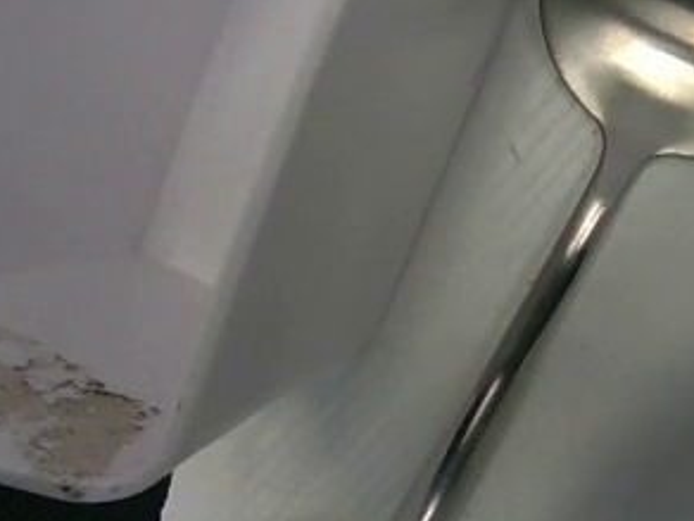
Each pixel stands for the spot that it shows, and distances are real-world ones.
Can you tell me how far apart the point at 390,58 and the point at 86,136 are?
0.058m

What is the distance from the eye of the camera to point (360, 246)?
0.441 feet

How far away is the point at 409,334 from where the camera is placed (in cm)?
16.4

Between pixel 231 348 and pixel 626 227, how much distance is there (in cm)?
7.3

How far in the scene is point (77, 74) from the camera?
5.49 inches

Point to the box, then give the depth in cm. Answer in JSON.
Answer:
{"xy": [390, 122], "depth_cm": 12.1}

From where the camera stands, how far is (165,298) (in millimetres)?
158

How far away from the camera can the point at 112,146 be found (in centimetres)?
15.4

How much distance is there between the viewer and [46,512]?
10.6 cm

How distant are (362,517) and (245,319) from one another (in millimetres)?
76

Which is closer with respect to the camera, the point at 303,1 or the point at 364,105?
the point at 364,105

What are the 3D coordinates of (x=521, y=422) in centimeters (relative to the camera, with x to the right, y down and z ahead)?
(3.0, 2.8, 15.8)

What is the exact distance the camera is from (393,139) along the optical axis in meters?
0.125

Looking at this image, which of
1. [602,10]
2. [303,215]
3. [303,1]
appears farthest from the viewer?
[303,1]

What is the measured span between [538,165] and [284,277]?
0.059m

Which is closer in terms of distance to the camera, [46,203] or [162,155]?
[46,203]

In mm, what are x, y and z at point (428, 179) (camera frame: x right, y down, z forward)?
(14, -13, 151)

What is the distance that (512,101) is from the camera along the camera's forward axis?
15.3 centimetres
